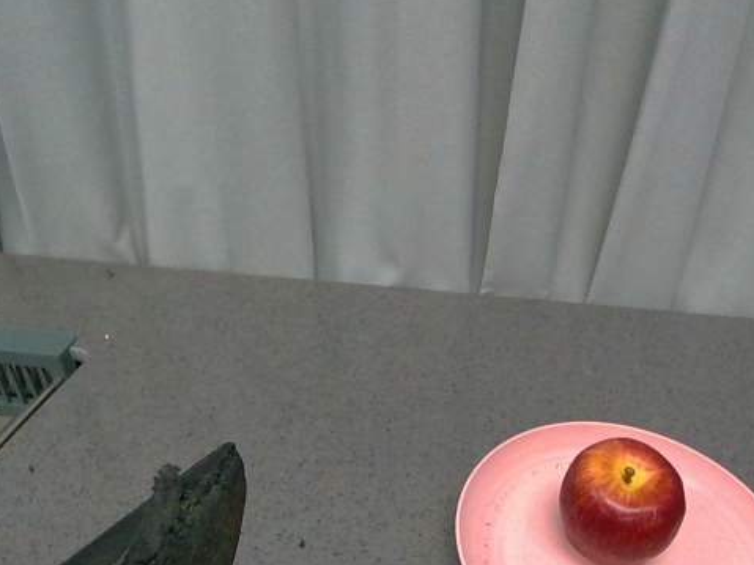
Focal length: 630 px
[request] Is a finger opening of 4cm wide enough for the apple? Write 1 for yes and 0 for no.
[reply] 0
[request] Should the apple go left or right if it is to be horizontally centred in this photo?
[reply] Left
